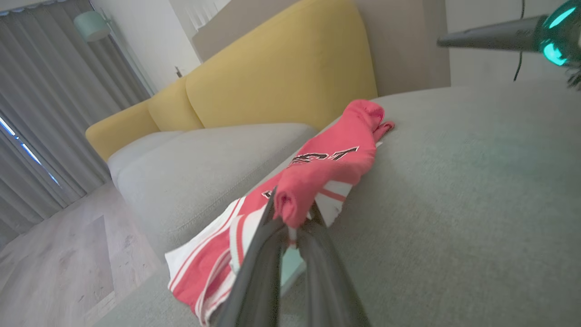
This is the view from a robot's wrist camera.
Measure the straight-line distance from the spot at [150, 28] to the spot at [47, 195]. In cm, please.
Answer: Around 226.8 centimetres, point to point.
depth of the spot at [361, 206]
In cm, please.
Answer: 24.7 centimetres from the camera.
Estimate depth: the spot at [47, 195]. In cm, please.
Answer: 243.1 centimetres or so.
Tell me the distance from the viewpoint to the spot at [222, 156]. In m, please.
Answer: The depth is 0.664 metres.
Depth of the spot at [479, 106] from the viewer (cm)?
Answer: It's about 35.3 centimetres away.
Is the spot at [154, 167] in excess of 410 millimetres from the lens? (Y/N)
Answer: Y
